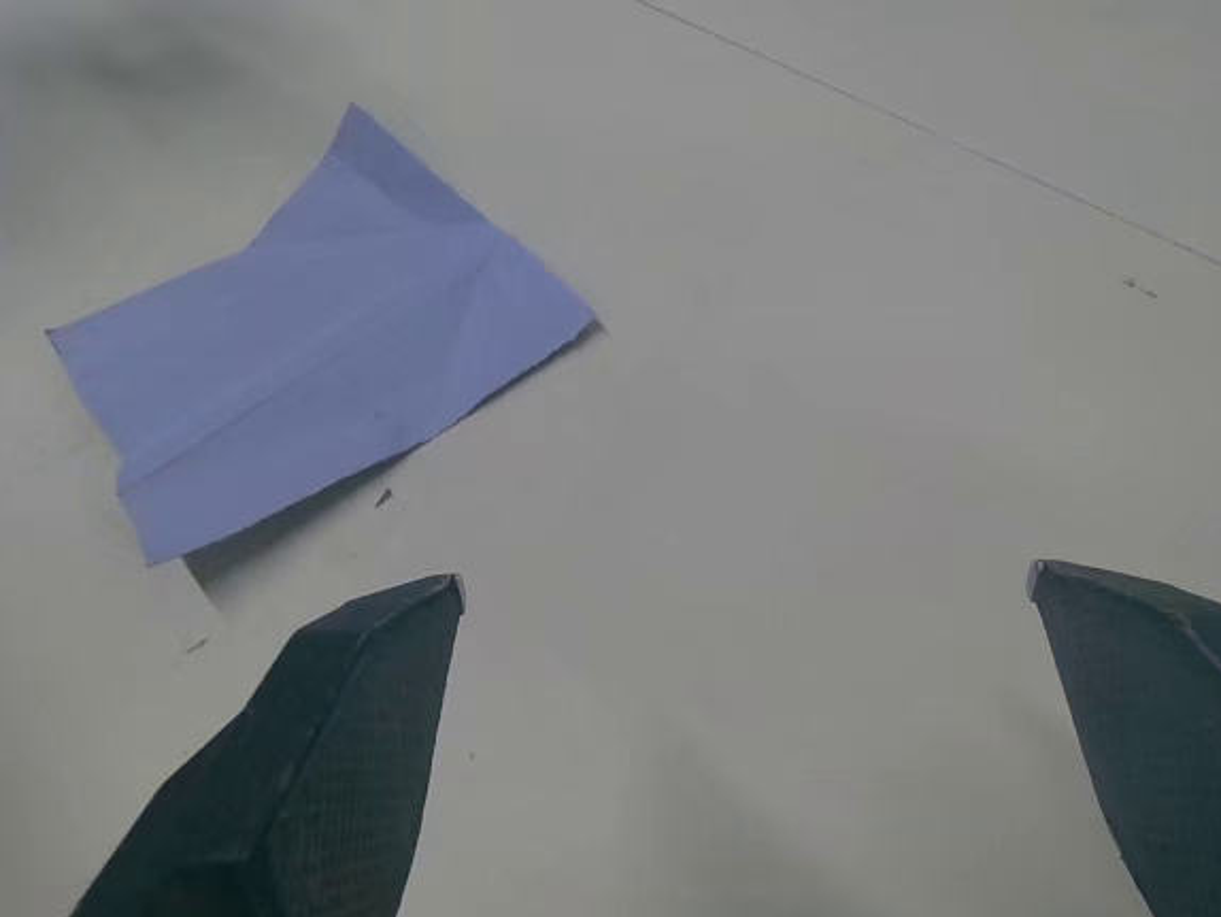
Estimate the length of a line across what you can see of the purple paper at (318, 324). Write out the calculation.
Actual span ≈ 12.7 cm
Endpoints: (122, 463), (476, 213)
Span in the image = √((476 - 122)² + (463 - 213)²) = 433 px
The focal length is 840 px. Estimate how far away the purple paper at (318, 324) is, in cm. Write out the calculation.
Depth = focal length · actual span / span in the image = 840 · 12.7 / 433 = 24.6 cm
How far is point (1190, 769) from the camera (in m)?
0.072
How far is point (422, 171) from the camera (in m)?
0.275
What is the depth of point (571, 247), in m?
0.273
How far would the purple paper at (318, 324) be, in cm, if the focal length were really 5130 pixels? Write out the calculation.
Depth = focal length · actual span / span in the image = 5130 · 12.7 / 433 = 150.5 cm
